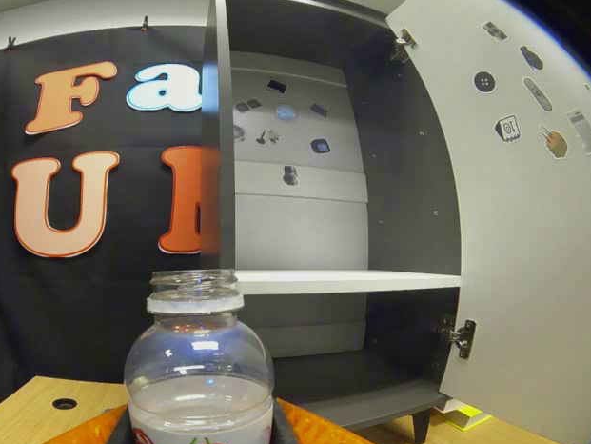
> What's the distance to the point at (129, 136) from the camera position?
737 mm.
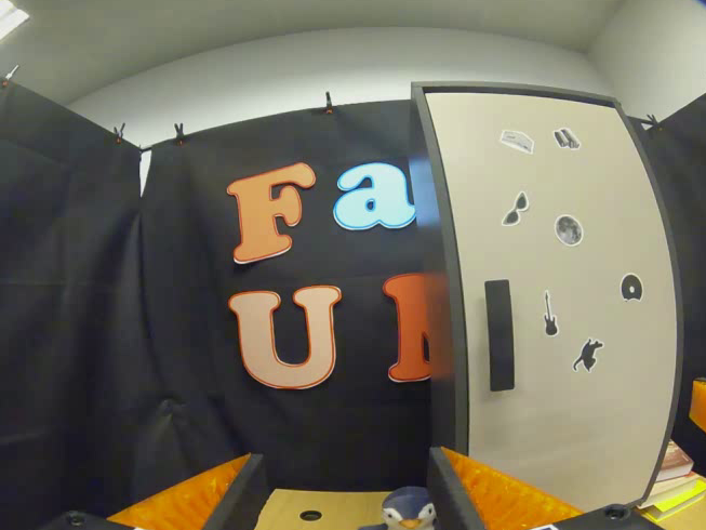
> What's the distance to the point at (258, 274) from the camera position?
1005 mm.
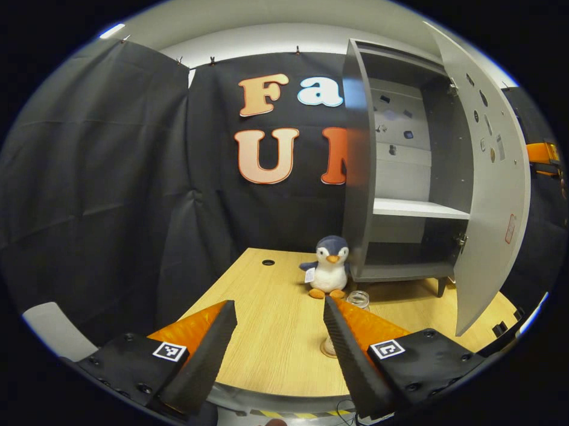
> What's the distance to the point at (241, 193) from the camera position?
1038 mm.
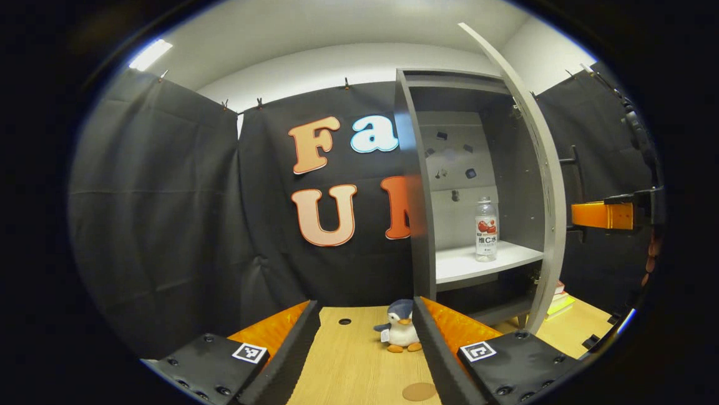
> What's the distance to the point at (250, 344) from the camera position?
69 mm.
